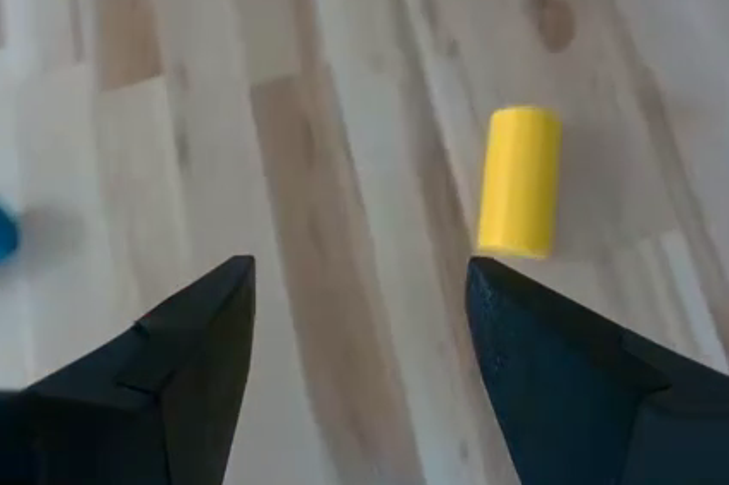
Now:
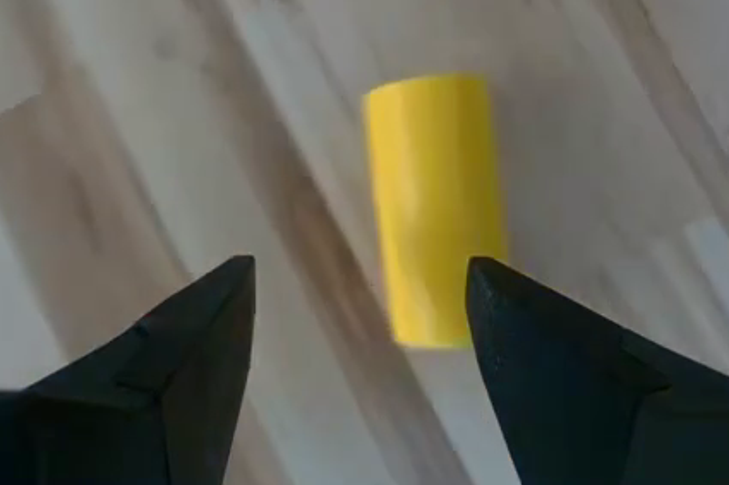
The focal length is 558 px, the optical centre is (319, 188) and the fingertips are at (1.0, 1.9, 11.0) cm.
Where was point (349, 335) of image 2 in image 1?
[445, 249]
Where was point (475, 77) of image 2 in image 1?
[555, 119]
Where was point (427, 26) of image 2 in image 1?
[533, 88]
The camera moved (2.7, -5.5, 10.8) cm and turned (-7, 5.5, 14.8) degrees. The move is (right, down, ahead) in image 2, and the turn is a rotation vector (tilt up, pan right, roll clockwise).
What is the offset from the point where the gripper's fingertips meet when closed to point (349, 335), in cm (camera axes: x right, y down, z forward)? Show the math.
Same point in image 1: (445, 249)
Lens distortion: small
Corrected for the turn = (445, 249) rotated by (7, -5.5, -14.8) degrees = (392, 154)
Disparity in y = 154 - 335 = -181 px
Pixels from centre = 154 - 188 = -34 px
Depth = (focal length * move down - pixels from centre * move ahead) / disparity = (558 * (-5.5) - (-34) * 10.8) / (-181) = (-3069 - (-367.2)) / (-181) = -2701.8 / (-181) = 14.9 cm
Right of the camera = (x - centre x) * depth / focal length = (349 - 319) * 14.9 / 558 = 0.8 cm
Down from the camera = (y - centre y) * depth / focal length = (335 - 188) * 14.9 / 558 = 3.9 cm
From the fingertips = (right, down, depth) - fingertips = (0.8, 3.9, 14.9) - (1.0, 1.9, 11.0) = (-0.2, 2.0, 3.9) cm
Between the fingers? no
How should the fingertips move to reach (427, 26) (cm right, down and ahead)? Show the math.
Same point in image 1: (533, 88)
Lens distortion: small
Corrected for the turn = (533, 88) rotated by (7, -5.5, -14.8) degrees = (439, -25)
Disparity in y = -25 - 26 = -51 px
Pixels from centre = -25 - 188 = -213 px
Depth = (focal length * move down - pixels from centre * move ahead) / disparity = (558 * (-5.5) - (-213) * 10.8) / (-51) = (-3069 - (-2300.4)) / (-51) = -768.6 / (-51) = 15.1 cm
Right of the camera = (x - centre x) * depth / focal length = (427 - 319) * 15.1 / 558 = 2.9 cm
Down from the camera = (y - centre y) * depth / focal length = (26 - 188) * 15.1 / 558 = -4.4 cm
From the fingertips = (right, down, depth) - fingertips = (2.9, -4.4, 15.1) - (1.0, 1.9, 11.0) = (1.9, -6.3, 4.1) cm
Between the fingers? no
